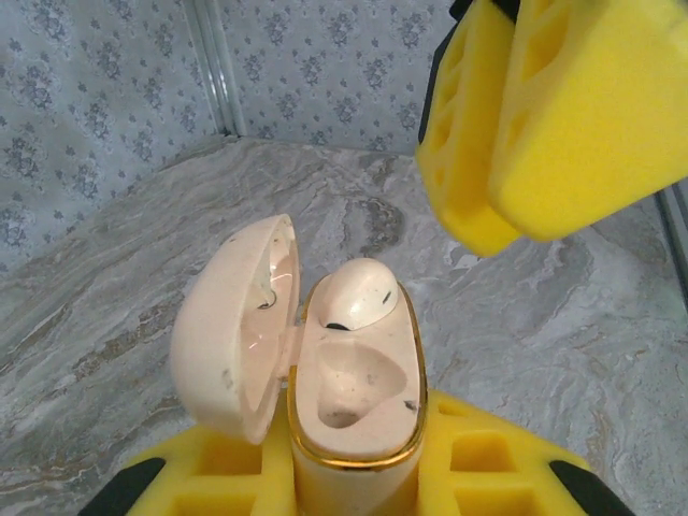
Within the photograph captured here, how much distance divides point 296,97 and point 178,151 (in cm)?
23.0

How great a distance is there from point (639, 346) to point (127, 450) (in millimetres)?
426

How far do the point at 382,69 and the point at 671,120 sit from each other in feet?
2.223

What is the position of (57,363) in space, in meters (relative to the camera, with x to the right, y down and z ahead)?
(-0.269, 0.097, 0.385)

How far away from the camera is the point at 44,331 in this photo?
1.370 feet

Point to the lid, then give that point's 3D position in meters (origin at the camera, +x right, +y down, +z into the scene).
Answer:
[231,356], at (-0.015, 0.012, 0.054)

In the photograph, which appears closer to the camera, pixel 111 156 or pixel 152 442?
pixel 152 442

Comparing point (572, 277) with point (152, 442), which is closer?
point (152, 442)

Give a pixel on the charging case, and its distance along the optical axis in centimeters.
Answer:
[355,414], 6.7 centimeters

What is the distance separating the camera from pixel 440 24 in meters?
0.604

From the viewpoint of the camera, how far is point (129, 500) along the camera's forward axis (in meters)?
0.054

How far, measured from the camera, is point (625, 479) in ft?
0.916

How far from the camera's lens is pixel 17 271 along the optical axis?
49.6 cm

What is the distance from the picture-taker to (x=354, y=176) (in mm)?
618

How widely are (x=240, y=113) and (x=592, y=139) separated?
84.9cm

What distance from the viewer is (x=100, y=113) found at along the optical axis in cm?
59.3

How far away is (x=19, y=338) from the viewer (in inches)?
16.26

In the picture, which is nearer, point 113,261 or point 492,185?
point 492,185

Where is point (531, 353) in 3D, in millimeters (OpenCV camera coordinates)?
(157, 81, 362)
